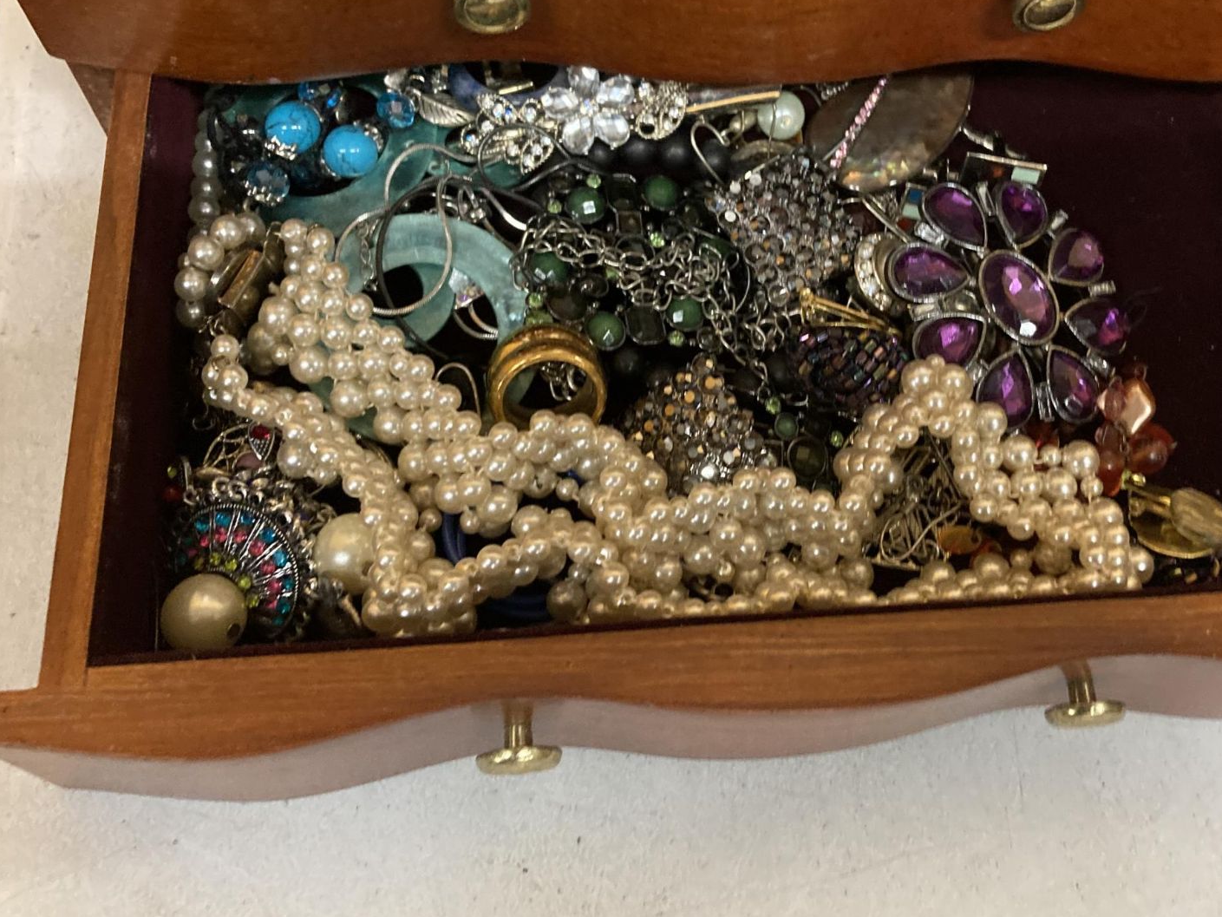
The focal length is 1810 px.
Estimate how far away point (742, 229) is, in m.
0.367
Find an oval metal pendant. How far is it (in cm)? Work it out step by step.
Pixel: (889, 126)
Opposite edges: (815, 158), (972, 89)
Span in the image = sqrt((972 - 815)**2 + (158 - 89)**2) = 171 px
Actual span ~ 3.5 cm
Depth = focal length * actual span / span in the image = 1810 * 3.5 / 171 = 37.0 cm
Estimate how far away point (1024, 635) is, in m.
0.283
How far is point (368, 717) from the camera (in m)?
0.272
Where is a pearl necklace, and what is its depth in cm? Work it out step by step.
Pixel: (629, 487)
Opposite edges: (210, 401), (1148, 560)
Span in the image = sqrt((1148 - 210)**2 + (560 - 401)**2) = 951 px
Actual span ~ 17.6 cm
Depth = focal length * actual span / span in the image = 1810 * 17.6 / 951 = 33.5 cm
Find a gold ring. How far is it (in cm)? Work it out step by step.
Pixel: (539, 356)
Opposite edges: (487, 372), (603, 370)
Span in the image = sqrt((603 - 487)**2 + (372 - 370)**2) = 116 px
Actual span ~ 2.2 cm
Depth = focal length * actual span / span in the image = 1810 * 2.2 / 116 = 34.3 cm
